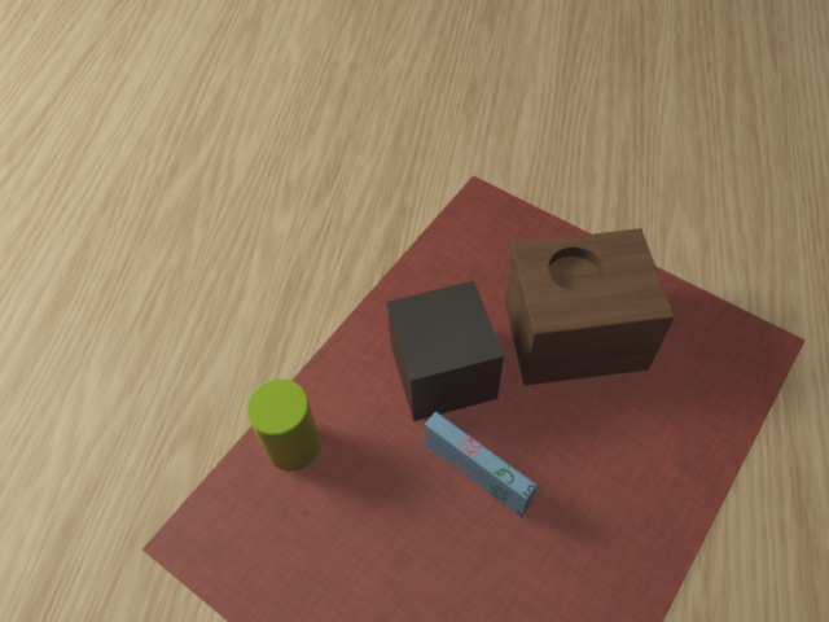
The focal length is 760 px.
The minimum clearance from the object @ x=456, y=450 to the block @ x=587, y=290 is 0.050m.
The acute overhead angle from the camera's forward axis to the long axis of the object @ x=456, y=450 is 48°.
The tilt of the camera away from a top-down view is 33°.
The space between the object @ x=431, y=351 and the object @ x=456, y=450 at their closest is 0.010m.
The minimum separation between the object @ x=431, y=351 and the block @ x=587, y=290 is 0.016m.
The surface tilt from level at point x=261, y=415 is 0°.
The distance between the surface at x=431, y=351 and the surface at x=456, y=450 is 0.047m.
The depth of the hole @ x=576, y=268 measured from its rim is 0.008m.
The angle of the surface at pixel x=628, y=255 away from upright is 90°.
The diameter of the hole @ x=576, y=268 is 0.027m.
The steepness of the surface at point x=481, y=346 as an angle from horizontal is 0°.
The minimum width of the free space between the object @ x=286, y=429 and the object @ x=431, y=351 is 0.048m.
